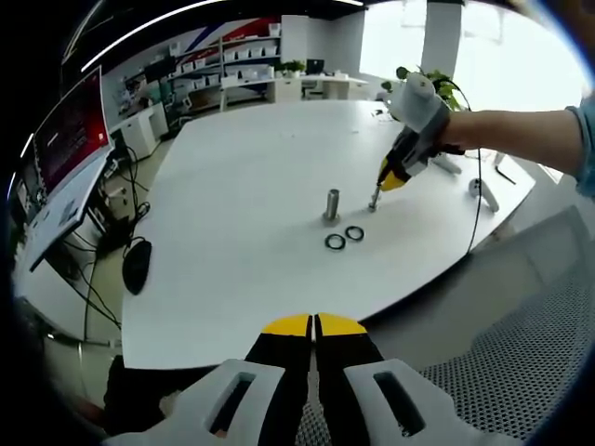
- From the camera's point of view, is the surface at (386,267) more than 60 centimeters away?
- no
- Would you say the surface at (220,237) sits under 80 centimeters away from the camera?
- yes
- Please estimate how far the surface at (386,267) lies from the surface at (192,289).
- 31.1 centimeters
- For the surface at (399,111) and the surface at (155,153), which is farther from the camera?
- the surface at (155,153)
- Say the depth of the surface at (192,289).
- 25.7 centimeters
- Compute the depth of the surface at (279,69) in camera coordinates.
- 262.2 centimeters
